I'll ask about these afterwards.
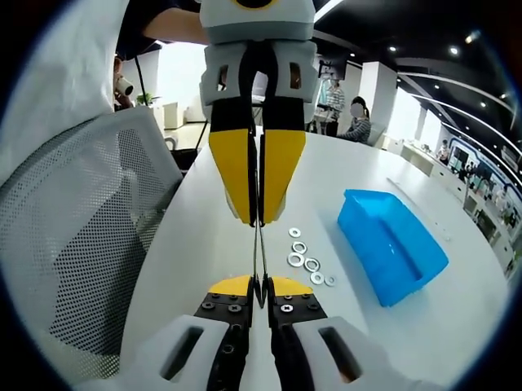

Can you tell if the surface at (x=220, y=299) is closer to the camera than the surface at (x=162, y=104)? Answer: yes
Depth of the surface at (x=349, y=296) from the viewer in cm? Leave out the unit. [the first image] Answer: 14
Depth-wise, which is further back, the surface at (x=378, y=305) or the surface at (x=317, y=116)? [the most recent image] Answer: surface at (x=317, y=116)
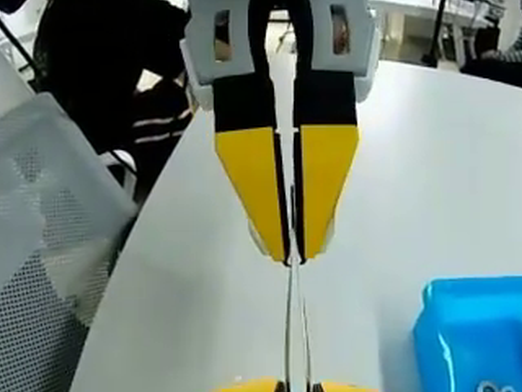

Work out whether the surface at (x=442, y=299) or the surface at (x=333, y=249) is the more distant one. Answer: surface at (x=333, y=249)
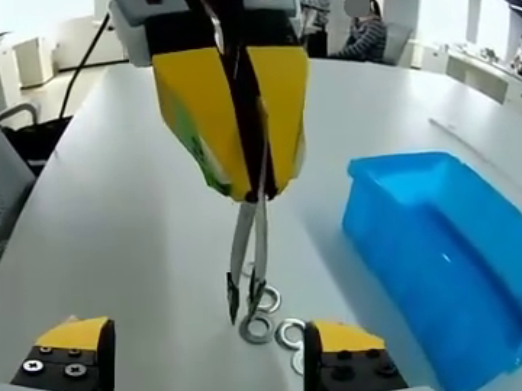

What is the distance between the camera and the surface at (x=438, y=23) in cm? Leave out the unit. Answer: 395
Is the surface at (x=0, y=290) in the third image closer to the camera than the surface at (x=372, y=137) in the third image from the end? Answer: yes
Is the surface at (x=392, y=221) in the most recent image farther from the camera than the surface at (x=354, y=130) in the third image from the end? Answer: no
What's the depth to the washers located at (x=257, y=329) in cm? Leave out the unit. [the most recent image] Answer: 15
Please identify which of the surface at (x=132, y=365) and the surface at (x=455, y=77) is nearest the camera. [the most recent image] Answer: surface at (x=132, y=365)
